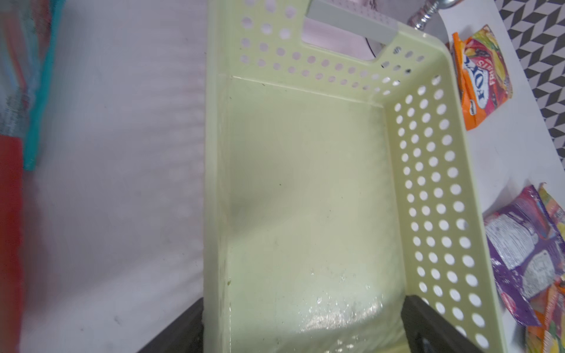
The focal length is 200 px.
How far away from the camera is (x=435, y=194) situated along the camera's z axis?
0.196 meters

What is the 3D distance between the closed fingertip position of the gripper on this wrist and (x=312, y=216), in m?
0.104

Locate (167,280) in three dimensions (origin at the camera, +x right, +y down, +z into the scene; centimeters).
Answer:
(-10.1, 6.9, 15.4)

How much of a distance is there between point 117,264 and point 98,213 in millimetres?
38

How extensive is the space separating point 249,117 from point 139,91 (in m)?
0.095

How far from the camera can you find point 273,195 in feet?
0.611

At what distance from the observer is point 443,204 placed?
0.190 meters

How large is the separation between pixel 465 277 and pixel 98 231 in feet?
0.972

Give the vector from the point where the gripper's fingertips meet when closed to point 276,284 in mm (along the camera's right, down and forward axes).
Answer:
(-18, 30, 78)

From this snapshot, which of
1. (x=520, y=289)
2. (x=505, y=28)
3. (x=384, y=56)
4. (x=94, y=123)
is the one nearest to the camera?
(x=94, y=123)

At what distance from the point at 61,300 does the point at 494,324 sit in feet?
1.021

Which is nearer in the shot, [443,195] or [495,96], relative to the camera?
[443,195]

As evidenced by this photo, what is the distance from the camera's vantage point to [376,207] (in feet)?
0.733

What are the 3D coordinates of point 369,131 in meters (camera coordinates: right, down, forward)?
(0.088, -0.061, 0.238)

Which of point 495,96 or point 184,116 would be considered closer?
point 184,116

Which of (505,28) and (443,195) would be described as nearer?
(443,195)

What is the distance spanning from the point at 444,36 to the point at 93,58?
457mm

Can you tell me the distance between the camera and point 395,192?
23.6cm

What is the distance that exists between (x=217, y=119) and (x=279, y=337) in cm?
16.7

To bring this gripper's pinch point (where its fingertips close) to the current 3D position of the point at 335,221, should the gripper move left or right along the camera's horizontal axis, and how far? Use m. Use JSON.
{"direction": "right", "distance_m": 0.040}

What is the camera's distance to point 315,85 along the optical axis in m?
0.213

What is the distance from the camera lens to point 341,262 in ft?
0.646

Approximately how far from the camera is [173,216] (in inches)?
6.42

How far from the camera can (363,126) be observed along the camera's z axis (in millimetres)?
237

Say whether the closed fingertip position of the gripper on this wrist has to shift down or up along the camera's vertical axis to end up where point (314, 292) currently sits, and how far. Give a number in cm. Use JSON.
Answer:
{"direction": "down", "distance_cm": 4.1}

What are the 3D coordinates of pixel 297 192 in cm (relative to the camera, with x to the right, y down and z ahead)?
(0.2, 0.6, 19.5)

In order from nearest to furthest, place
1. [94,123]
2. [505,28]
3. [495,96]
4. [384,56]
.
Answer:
1. [94,123]
2. [384,56]
3. [495,96]
4. [505,28]
